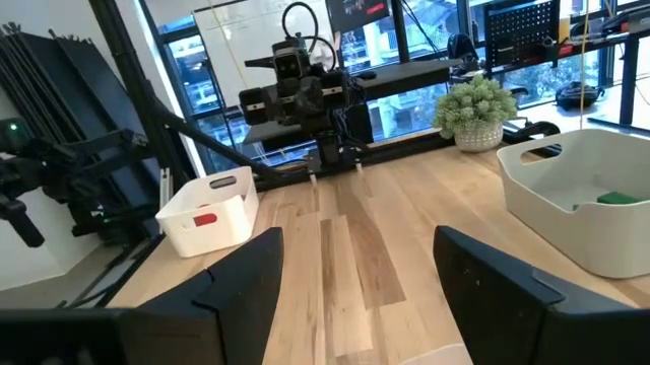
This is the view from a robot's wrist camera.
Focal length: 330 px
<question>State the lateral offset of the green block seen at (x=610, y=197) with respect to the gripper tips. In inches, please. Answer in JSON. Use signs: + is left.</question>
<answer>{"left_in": -12.7}</answer>
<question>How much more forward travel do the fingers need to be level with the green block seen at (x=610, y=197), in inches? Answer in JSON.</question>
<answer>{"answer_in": 10.5}</answer>
